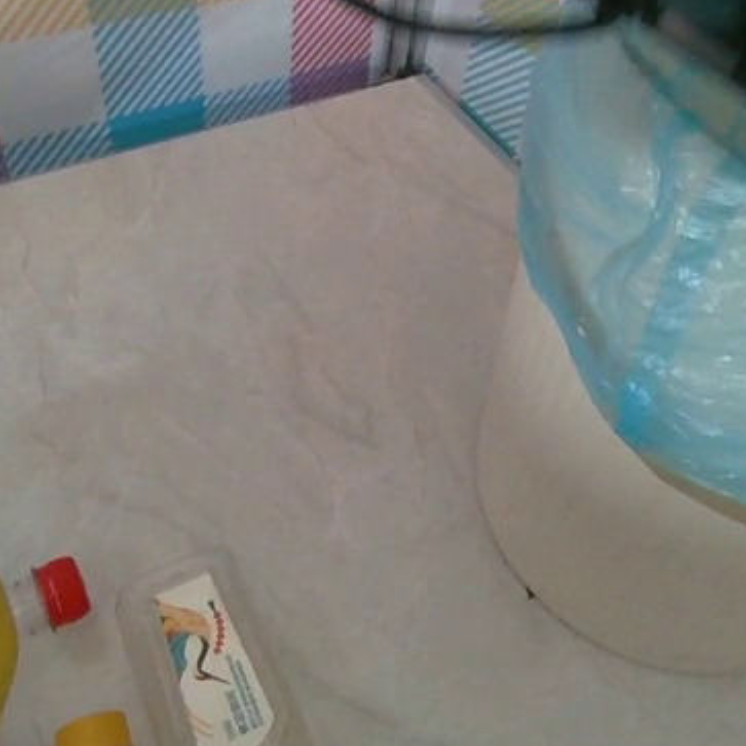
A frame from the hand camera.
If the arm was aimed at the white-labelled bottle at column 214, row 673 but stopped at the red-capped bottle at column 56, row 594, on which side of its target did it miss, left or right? left
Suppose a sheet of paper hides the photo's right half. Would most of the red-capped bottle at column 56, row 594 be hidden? no
